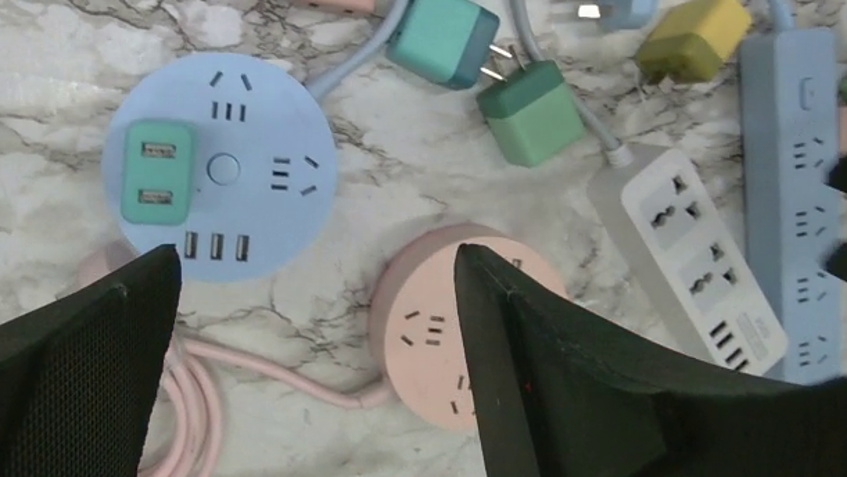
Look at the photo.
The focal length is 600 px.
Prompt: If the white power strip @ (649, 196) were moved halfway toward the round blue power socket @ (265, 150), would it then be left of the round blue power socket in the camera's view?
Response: No

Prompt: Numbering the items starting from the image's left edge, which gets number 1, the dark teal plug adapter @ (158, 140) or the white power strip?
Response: The dark teal plug adapter

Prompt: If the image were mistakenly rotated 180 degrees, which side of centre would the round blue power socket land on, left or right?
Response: Right

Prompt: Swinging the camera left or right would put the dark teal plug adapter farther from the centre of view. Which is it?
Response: Right

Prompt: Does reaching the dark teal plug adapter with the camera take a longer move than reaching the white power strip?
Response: No

